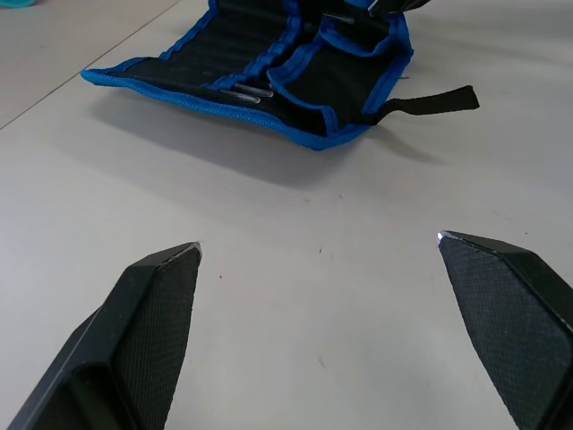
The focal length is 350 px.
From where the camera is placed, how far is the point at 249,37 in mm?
270

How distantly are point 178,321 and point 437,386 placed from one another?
88 mm

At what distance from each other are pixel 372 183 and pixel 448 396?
106 millimetres

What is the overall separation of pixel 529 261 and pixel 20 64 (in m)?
0.361

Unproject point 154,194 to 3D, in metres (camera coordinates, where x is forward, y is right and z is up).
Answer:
(0.187, -0.070, 0.011)

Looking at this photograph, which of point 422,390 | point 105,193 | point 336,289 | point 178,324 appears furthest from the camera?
point 105,193

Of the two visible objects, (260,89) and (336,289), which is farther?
(260,89)

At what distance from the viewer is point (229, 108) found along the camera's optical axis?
0.610 feet

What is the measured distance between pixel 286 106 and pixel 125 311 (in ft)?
0.510

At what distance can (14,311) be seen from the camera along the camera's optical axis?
0.150m

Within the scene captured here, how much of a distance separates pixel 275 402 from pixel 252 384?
0.010 m

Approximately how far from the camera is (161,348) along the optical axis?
0.234ft

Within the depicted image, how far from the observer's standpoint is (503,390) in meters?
0.072

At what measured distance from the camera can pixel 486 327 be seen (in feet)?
0.256

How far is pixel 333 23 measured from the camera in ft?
0.850

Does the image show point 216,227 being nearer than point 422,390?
No

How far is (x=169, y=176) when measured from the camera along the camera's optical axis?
194mm

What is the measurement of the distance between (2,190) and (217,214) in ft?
0.414

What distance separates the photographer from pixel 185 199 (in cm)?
18.3

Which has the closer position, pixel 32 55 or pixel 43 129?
pixel 43 129

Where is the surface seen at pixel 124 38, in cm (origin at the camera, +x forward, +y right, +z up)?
(29.9, -13.9, 15.0)

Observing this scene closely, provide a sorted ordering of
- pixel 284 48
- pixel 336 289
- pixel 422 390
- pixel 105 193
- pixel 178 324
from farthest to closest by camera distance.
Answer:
pixel 284 48 > pixel 105 193 > pixel 336 289 > pixel 422 390 > pixel 178 324

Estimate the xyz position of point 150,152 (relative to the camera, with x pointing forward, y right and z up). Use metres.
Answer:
(0.207, -0.080, 0.036)
